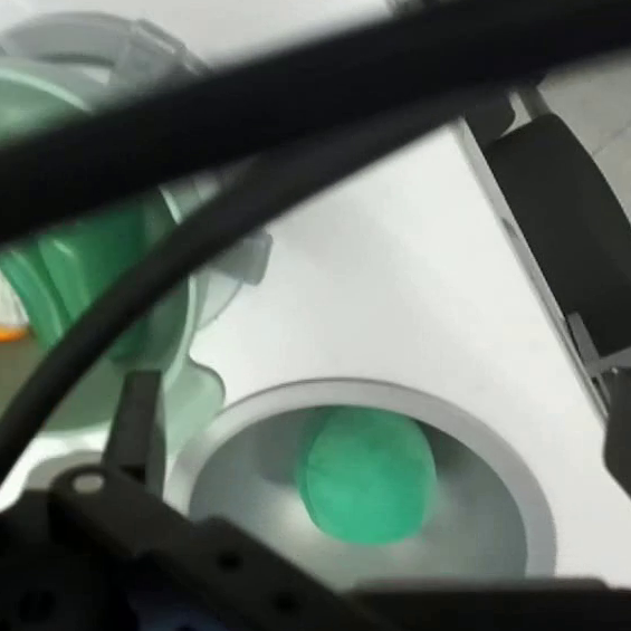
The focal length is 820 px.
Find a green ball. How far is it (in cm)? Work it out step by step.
Pixel: (364, 464)
Edge pixels: (299, 463), (435, 490)
Size in the image = √((435 - 299)² + (490 - 463)²) = 139 px
True size ≈ 5.8 cm
Distance from the camera = focal length × true size / size in the image = 820 × 5.8 / 139 = 34.2 cm
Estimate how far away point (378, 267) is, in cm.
29.6
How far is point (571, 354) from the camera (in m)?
0.300
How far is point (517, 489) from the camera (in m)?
0.318
